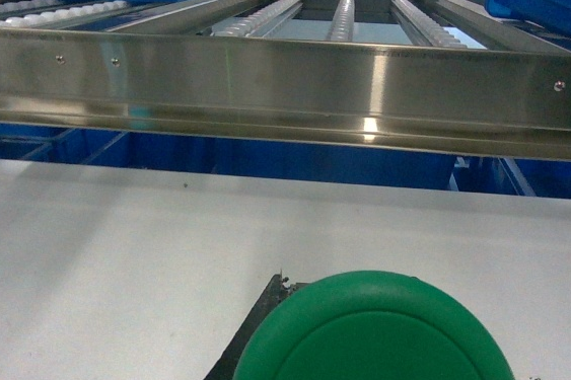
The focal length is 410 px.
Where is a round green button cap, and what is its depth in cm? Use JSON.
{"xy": [367, 351], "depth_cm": 6.3}
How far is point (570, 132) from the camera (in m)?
0.404
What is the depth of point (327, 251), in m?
0.411
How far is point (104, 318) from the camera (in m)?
0.348
